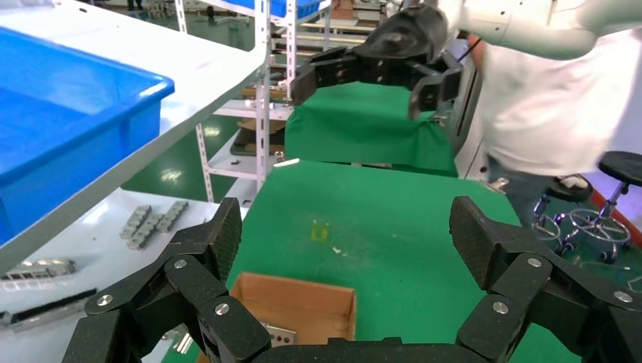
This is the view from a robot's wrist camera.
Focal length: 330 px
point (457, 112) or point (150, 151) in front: Point (150, 151)
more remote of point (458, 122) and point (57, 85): Point (458, 122)
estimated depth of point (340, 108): 1.35 m
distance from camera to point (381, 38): 0.33 m
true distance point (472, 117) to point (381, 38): 1.66 m
